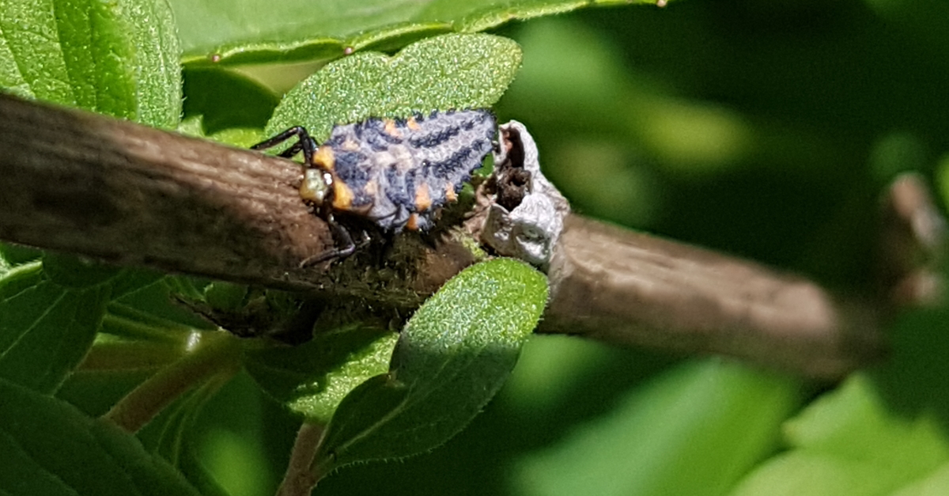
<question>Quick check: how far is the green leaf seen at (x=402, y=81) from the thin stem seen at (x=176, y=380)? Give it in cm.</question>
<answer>approx. 1.8 cm</answer>
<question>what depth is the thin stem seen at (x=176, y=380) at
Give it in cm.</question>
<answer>approx. 7.7 cm</answer>
